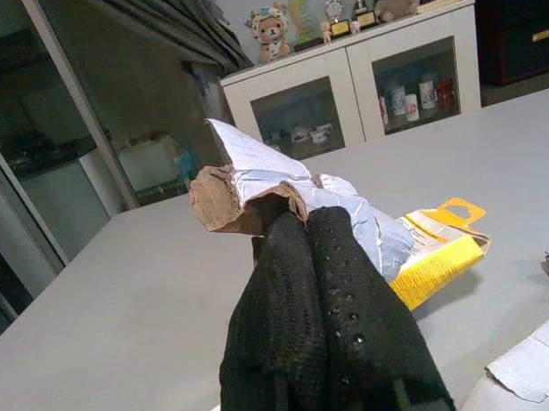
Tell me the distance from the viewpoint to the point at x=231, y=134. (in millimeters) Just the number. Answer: 151
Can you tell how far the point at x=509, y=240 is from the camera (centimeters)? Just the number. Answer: 33.3
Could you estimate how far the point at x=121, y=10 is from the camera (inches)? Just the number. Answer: 47.1
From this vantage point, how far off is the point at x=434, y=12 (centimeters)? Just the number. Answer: 97.7
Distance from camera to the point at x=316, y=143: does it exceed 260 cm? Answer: no
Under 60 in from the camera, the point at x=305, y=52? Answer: yes
